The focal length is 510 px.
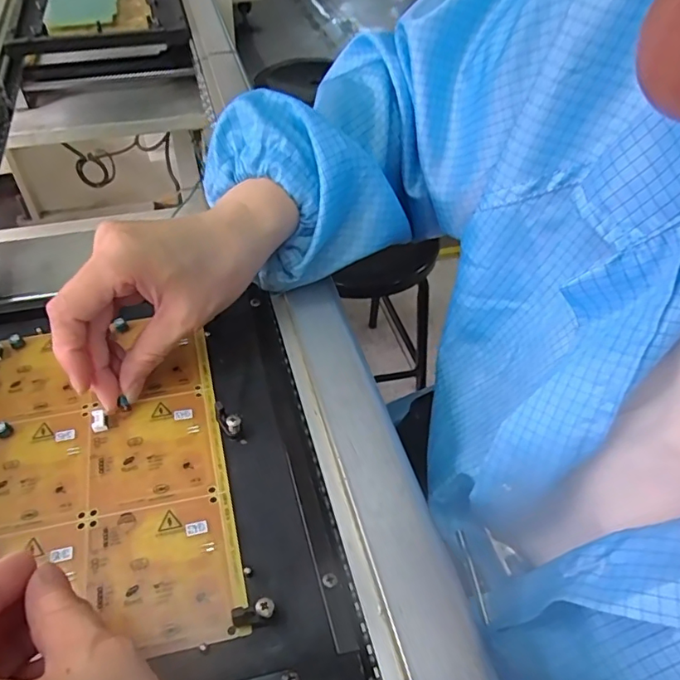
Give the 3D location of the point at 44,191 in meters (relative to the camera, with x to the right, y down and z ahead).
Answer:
(-0.867, -0.432, 1.470)

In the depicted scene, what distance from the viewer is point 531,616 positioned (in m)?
0.230

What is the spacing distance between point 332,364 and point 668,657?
0.677ft

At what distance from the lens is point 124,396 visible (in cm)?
28.6

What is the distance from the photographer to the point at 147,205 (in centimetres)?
158.5

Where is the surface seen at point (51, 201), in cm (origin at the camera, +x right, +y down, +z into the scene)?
(-86.2, -41.1, 149.9)

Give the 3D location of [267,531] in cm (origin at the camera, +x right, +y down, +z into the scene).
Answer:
(-3.7, 9.6, 24.8)

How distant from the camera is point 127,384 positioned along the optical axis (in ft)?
0.927

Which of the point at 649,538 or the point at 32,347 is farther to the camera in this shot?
the point at 32,347

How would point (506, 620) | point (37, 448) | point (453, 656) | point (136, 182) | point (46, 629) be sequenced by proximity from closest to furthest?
point (46, 629) < point (453, 656) < point (506, 620) < point (37, 448) < point (136, 182)

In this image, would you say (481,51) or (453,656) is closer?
(453,656)

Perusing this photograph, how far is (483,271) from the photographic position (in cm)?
31.0

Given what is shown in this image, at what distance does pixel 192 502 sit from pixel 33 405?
0.395 ft

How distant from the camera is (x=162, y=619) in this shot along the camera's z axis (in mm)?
215

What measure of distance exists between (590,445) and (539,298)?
0.100 meters

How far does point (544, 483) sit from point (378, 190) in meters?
0.197

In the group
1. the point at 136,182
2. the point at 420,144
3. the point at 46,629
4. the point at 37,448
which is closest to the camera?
the point at 46,629

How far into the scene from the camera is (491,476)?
0.852 feet

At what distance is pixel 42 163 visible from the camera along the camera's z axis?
1.358 m

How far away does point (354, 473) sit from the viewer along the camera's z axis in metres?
0.267

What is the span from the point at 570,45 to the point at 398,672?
0.275 m

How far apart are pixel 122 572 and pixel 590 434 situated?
0.219 meters

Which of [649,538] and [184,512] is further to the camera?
[184,512]
